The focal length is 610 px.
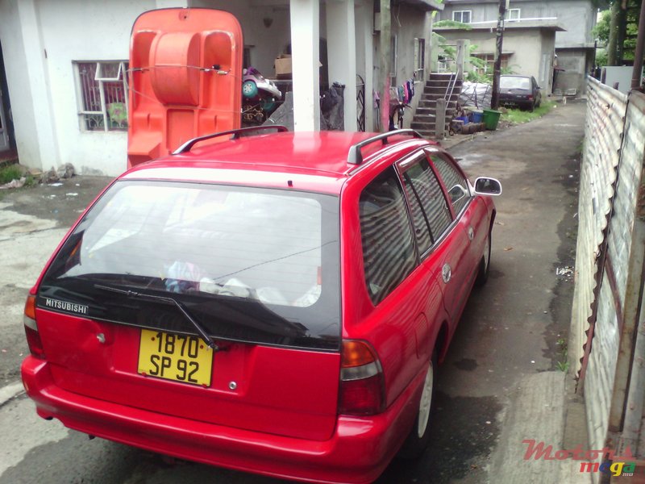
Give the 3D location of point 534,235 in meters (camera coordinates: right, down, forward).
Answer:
(2.58, -0.07, 7.40)

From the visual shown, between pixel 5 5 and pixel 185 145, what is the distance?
9.28 m

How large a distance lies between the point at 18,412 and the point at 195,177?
6.77 ft

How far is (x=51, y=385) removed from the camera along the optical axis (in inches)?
112

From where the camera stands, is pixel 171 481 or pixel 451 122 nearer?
pixel 171 481

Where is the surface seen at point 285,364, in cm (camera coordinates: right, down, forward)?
(-14, 48, 241)

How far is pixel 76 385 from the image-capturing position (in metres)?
2.78

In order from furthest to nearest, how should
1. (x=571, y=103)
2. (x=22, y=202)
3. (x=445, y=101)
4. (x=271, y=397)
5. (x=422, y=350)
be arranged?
(x=571, y=103)
(x=445, y=101)
(x=22, y=202)
(x=422, y=350)
(x=271, y=397)

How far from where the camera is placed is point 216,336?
2.47 metres

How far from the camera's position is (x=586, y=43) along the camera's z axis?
3481 cm

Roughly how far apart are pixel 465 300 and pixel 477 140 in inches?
508

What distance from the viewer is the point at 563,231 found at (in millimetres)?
7625

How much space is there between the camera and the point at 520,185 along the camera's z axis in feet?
34.2

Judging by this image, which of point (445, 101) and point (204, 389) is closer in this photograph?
point (204, 389)

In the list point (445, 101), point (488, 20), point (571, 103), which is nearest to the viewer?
point (445, 101)

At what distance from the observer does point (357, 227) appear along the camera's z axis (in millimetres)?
2686

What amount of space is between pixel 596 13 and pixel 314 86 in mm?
35315

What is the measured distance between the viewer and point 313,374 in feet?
7.84

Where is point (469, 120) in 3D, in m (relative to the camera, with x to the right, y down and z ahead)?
(4.58, -3.78, 18.95)

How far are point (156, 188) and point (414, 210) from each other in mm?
1412

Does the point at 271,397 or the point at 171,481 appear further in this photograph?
the point at 171,481

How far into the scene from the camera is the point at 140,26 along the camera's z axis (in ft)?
26.9

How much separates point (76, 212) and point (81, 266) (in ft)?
20.4
